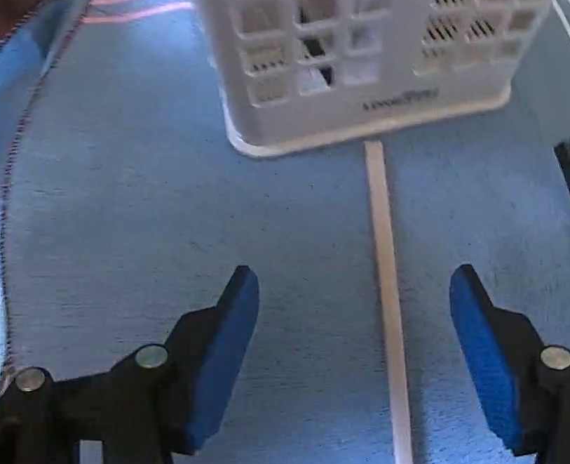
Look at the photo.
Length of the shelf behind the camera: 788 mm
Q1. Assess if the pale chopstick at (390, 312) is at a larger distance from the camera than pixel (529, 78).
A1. No.

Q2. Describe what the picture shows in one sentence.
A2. A gripper with two dark and blue fingers is held over a blue surface, with a thin pale stick between the fingers and a white plastic basket beyond it.

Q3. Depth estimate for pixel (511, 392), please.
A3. 7 cm.

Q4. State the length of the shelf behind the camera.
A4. 788 mm

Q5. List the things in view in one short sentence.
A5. There is a white basket, a thin pale stick, a blue surface, part of a dark object at the right edge and two gripper fingers.

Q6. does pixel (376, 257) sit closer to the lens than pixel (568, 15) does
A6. Yes.

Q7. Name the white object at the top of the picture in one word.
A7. Basket

